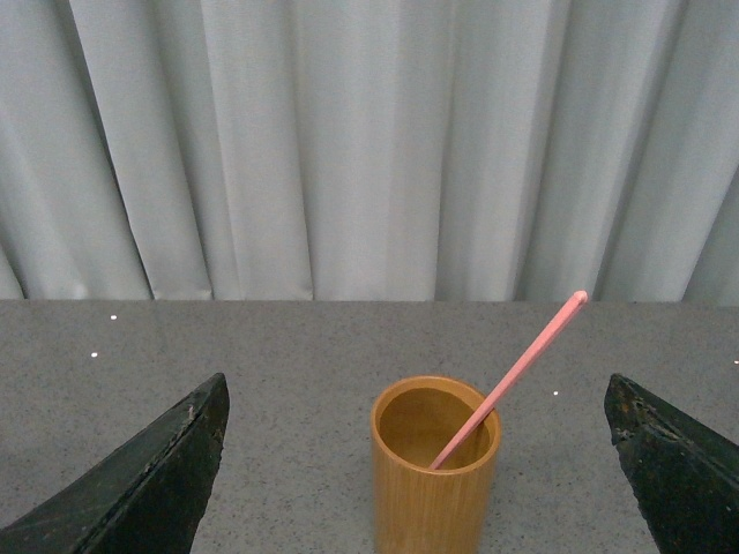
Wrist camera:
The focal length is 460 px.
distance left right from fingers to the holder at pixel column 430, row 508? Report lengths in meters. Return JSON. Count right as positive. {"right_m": 0.027}
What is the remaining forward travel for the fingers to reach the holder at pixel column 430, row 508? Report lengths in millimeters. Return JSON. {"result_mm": 90}
